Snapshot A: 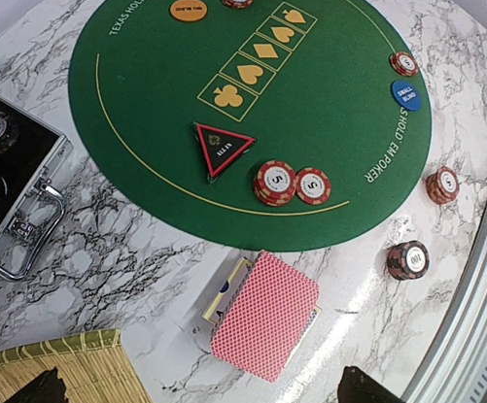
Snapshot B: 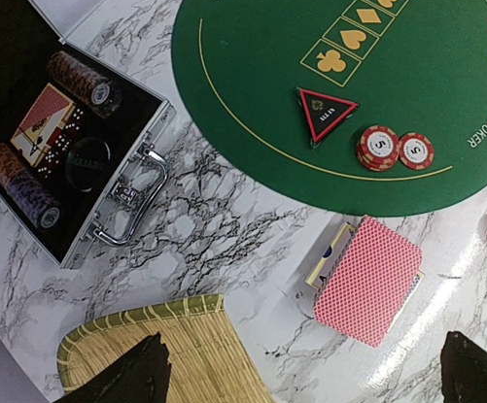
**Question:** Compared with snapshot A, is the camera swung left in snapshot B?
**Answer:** yes

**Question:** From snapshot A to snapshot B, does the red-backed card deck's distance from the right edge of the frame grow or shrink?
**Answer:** shrink

